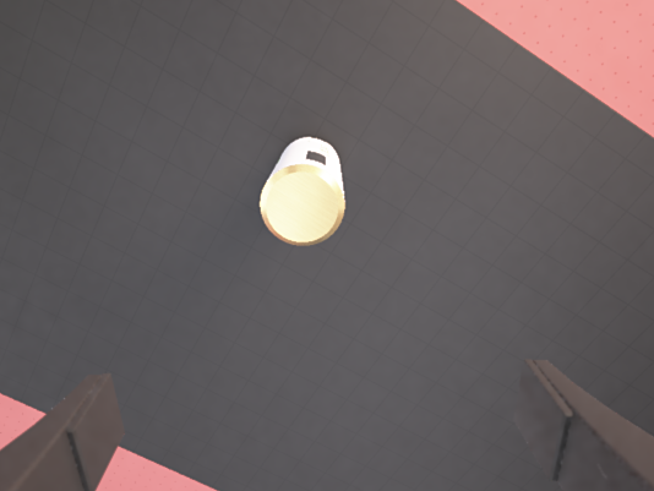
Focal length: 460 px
the can seen at (304, 194)-the spot at pixel (156, 64) closer to camera = the can seen at (304, 194)
estimated depth of the spot at pixel (221, 152) = 15.9 in
true distance the can seen at (304, 194) to the spot at pixel (457, 446) = 15.2 in
farthest of the spot at pixel (457, 446) and the spot at pixel (426, 53) = the spot at pixel (457, 446)
sensor-to-spot at pixel (436, 472) distance = 21.0 in
